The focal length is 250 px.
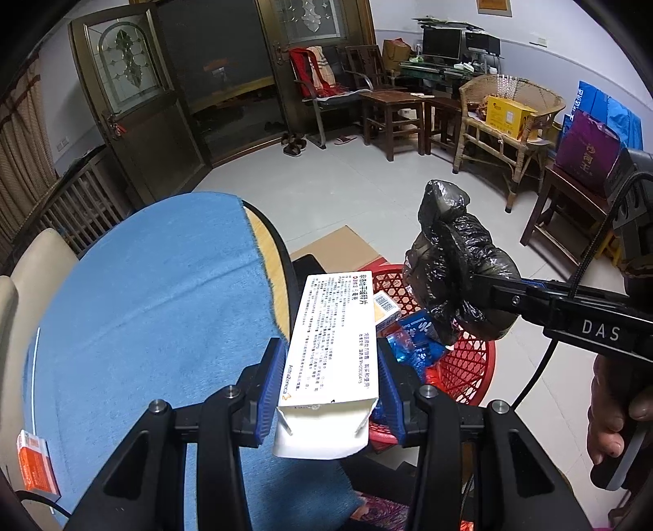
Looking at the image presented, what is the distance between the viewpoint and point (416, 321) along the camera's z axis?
35.2cm

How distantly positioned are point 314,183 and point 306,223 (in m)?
0.437

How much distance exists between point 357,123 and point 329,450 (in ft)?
9.405

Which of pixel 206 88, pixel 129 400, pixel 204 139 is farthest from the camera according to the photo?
pixel 204 139

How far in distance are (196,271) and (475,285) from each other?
376 mm

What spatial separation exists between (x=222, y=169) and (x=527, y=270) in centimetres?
258.3

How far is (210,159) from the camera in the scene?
7.318ft

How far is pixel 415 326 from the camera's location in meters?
0.348

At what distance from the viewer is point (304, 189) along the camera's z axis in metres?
1.623

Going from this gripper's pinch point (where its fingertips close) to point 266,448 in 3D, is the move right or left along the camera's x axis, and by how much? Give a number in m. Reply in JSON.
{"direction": "left", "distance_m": 0.057}

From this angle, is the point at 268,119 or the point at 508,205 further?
the point at 268,119

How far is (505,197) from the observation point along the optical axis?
50.51 inches

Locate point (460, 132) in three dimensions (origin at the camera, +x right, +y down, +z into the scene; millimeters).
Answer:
(886, -980, 1274)

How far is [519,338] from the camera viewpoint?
76.8cm

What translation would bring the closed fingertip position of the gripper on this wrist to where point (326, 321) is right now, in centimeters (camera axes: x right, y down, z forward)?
(0.0, -1.2, 0.9)

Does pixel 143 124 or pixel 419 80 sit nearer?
pixel 143 124

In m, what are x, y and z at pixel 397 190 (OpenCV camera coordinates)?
(0.447, -0.570, 1.460)

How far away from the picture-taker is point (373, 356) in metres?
0.113

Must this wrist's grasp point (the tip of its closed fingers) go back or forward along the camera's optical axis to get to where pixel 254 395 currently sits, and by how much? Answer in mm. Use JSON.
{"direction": "back", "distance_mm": 50}

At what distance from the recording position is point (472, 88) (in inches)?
41.43

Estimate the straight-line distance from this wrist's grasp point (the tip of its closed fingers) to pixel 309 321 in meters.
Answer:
0.019

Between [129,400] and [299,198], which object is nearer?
[129,400]

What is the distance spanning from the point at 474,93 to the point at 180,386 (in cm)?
194.8

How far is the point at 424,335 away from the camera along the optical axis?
336mm

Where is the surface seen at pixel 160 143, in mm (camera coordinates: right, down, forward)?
(-1349, -1120, 1491)

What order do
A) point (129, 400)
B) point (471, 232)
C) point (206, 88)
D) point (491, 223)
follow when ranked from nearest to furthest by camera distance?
1. point (471, 232)
2. point (129, 400)
3. point (491, 223)
4. point (206, 88)

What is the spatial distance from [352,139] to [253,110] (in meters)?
1.156
